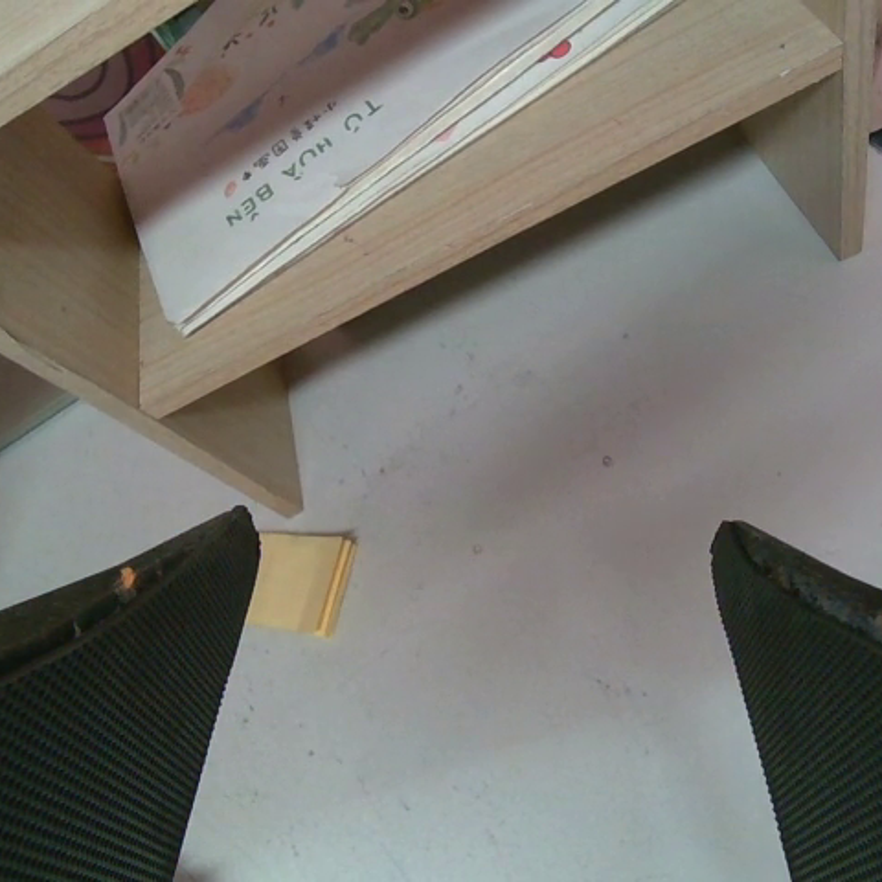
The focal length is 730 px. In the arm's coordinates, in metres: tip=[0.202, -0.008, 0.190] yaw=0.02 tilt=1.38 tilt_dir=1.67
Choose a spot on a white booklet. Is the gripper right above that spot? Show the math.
White booklet: pixel (293, 111)
Going straight down, the gripper lands at: (655, 686)
Error right in the image: about -0.113 m
Error up in the image: about 0.231 m
Image right, in the arm's axes = (cos(yaw), sin(yaw)) = (cos(0.02), sin(0.02)) = (1.000, 0.020)
Image up, in the arm's axes = (-sin(yaw), cos(yaw)) = (-0.020, 1.000)
Move = error right * image right + error up * image up = -0.113 * (1.000, 0.020) + 0.231 * (-0.020, 1.000) = (-0.118, 0.229) m
Target = tip + move = (0.202, -0.008) + (-0.118, 0.229) = (0.084, 0.221) m
Distance to move = sqrt((-0.118)^2 + 0.229^2) = 0.258 m
Lined up (within 0.02 m)? 0.258 >= 0.02, so no
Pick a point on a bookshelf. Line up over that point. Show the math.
Bookshelf: pixel (22, 248)
Going straight down, the gripper lands at: (655, 686)
Error right in the image: about -0.201 m
Error up in the image: about 0.147 m
Image right, in the arm's axes = (cos(yaw), sin(yaw)) = (cos(0.02), sin(0.02)) = (1.000, 0.020)
Image up, in the arm's axes = (-sin(yaw), cos(yaw)) = (-0.020, 1.000)
Move = error right * image right + error up * image up = -0.201 * (1.000, 0.020) + 0.147 * (-0.020, 1.000) = (-0.204, 0.143) m
Target = tip + move = (0.202, -0.008) + (-0.204, 0.143) = (-0.002, 0.135) m
Distance to move = sqrt((-0.204)^2 + 0.143^2) = 0.249 m
Lined up to begin with (within 0.02 m)? 0.249 >= 0.02, so no
